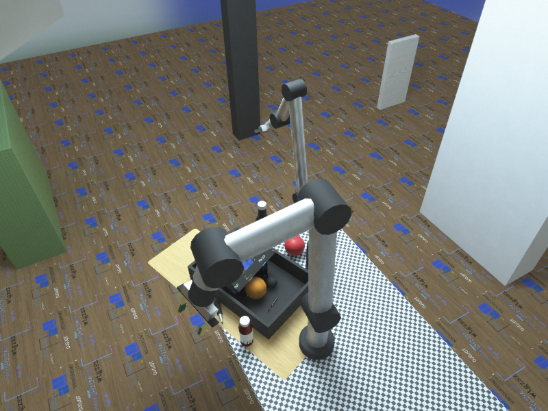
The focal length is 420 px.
[request] Compute the norm of the vector from point column 442, row 300 to the bottle at column 246, row 331. Reply in plain English.
[reply] The vector from point column 442, row 300 to the bottle at column 246, row 331 has a length of 1.47 meters.
[request] Find the depth of the bottle at column 246, row 331. Reply in plain English.
[reply] The bottle at column 246, row 331 sits 1.30 meters from the camera.
[request] Given point column 194, row 253 and point column 15, row 147, return the one closer to the camera. Reply in plain English.
[reply] Looking at point column 194, row 253 and point column 15, row 147, the camera sits closer to point column 194, row 253.
[request] Find the distance between point column 220, row 343 and the camera. Reply in plain English.
[reply] The z-distance from the camera to point column 220, row 343 is 2.18 meters.
[request] Which has the larger distance to the camera, point column 19, row 264 or point column 309, row 351? Reply in plain English.
[reply] Checking point column 19, row 264 against point column 309, row 351, the farther from the camera turns out to be point column 19, row 264.
